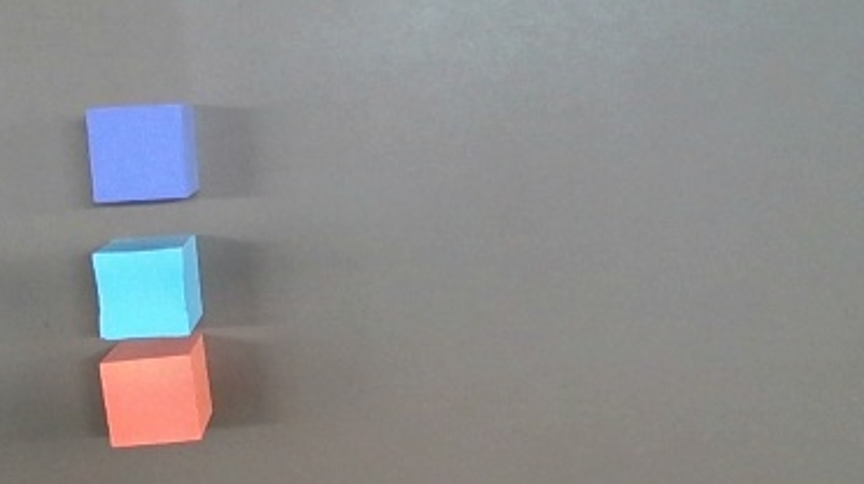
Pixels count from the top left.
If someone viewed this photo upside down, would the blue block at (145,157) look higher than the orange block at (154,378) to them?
No
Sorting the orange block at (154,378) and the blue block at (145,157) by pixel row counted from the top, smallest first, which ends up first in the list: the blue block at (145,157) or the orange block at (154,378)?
The blue block
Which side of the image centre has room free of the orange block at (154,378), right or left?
Right
